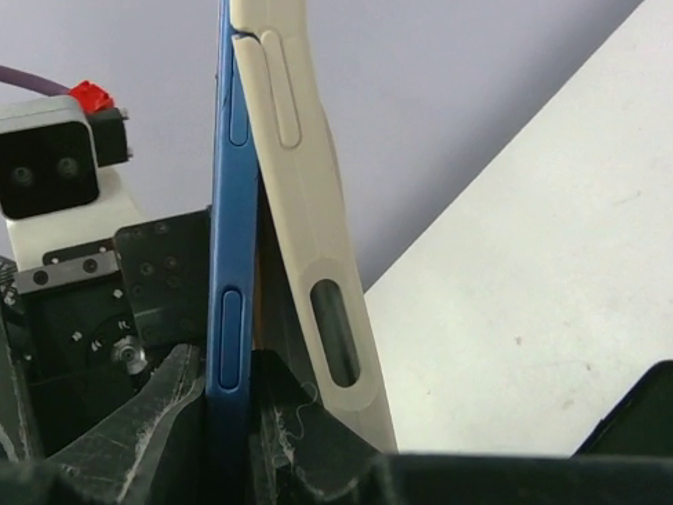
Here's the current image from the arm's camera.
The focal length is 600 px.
Pixel <618, 335> appears at a camera distance of 48.0 cm.
The estimated depth of pixel <293, 163> from the camera is 10.2 cm.
Between pixel <117, 24> and pixel <417, 191>, the more distant from the lens is pixel <417, 191>.
Pixel <240, 418> sits 10.6 cm from the camera.
The distance from the camera to pixel <164, 14> is 60.7 cm.
Judging by eye, pixel <495, 421> is 51.2 cm from the camera.
